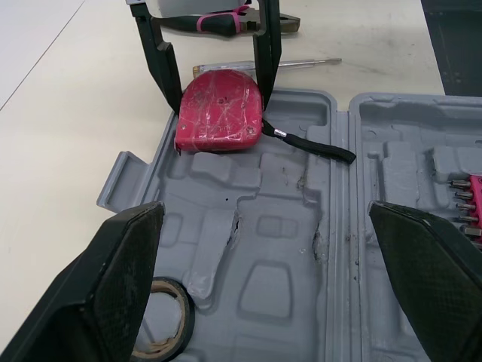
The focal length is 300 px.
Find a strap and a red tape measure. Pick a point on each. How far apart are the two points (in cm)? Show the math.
Strap: at (313, 147), depth ~ 19.0 cm
Red tape measure: at (219, 113), depth ~ 20.1 cm
Gap in the image plane ~ 6.6 cm
Depth gap = 20.1 - 19.0 = 1.1 cm
Distance = sqrt(gap in the image plane**2 + depth gap**2) = sqrt(6.6**2 + 1.1**2) = 6.7 cm
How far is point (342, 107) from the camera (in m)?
0.237
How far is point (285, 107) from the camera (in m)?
0.227
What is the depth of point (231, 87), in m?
0.207
